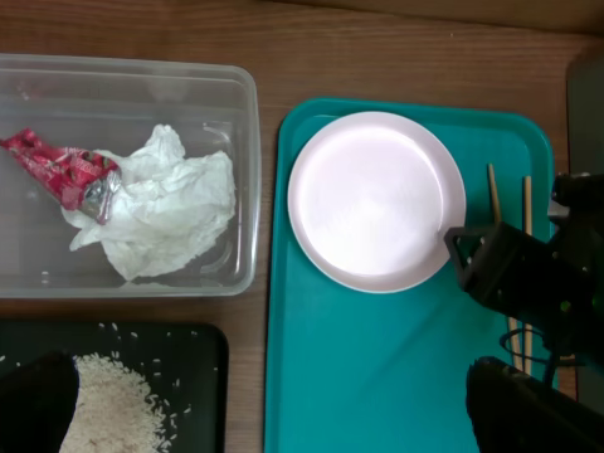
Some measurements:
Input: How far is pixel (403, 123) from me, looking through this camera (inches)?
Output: 17.2
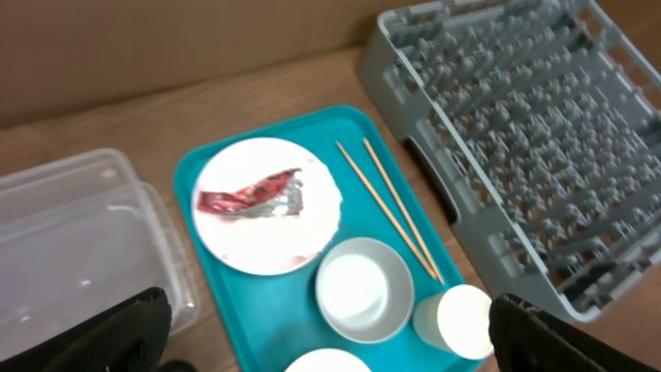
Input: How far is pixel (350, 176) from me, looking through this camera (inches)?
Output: 19.7
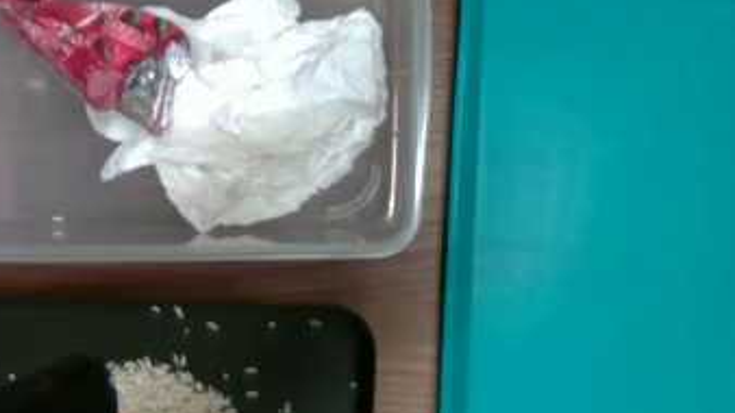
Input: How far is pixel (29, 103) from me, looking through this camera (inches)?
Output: 16.7
